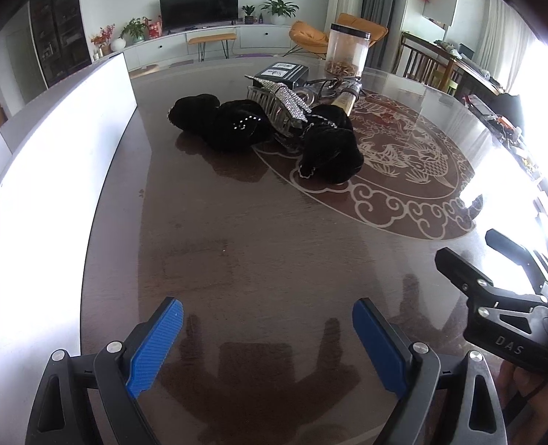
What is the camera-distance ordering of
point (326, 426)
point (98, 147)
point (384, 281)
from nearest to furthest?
point (326, 426) → point (384, 281) → point (98, 147)

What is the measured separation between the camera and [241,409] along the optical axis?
0.093 m

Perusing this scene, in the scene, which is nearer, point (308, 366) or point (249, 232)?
point (308, 366)

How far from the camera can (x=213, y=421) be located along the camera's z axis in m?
0.086

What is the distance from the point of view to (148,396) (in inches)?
3.50

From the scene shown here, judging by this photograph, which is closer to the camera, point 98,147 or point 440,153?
point 98,147

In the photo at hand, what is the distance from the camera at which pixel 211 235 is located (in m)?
0.156

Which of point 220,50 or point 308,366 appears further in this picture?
point 220,50

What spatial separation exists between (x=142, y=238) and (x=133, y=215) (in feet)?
0.093

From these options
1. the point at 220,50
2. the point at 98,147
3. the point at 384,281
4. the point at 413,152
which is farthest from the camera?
the point at 220,50

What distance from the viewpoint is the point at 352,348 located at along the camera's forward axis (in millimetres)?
117

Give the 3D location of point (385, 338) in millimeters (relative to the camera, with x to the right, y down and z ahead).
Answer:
(46, 46, 74)

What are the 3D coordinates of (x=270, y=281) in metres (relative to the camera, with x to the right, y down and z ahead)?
(-0.002, 0.038, 0.140)

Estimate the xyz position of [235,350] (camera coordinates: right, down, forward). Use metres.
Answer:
(-0.022, 0.073, 0.114)

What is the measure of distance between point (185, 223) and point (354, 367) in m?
0.154

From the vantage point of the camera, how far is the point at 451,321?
125 mm

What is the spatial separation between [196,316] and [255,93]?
214 millimetres

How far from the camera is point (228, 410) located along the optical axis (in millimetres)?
92

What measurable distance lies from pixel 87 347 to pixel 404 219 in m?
0.276

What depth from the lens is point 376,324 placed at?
8.4 centimetres

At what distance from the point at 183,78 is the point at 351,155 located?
0.367 meters

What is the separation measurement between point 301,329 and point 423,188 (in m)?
0.198

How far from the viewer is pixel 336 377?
0.107 meters
